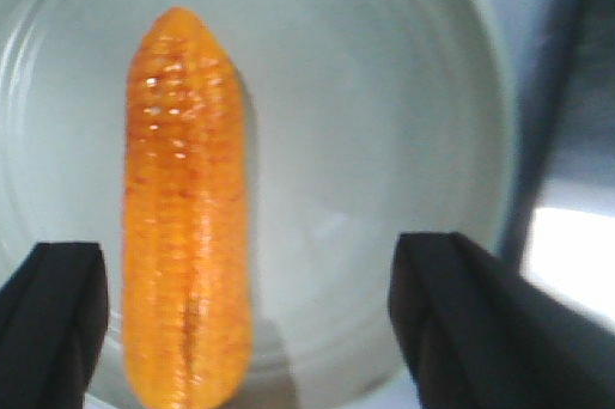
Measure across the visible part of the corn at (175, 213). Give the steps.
True size ≈ 3.9 cm
Edge pixels: (123, 213), (247, 213)
Size in the image = 247 - 123 = 124 px
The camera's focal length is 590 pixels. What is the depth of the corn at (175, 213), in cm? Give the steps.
Distance from the camera = focal length · true size / size in the image = 590 · 3.9 / 124 = 18.6 cm
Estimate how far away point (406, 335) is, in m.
0.101
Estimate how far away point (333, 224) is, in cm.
20.3
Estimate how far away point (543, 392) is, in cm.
7.3
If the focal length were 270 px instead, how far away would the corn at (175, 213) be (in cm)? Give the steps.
Distance from the camera = focal length · true size / size in the image = 270 · 3.9 / 124 = 8.5 cm
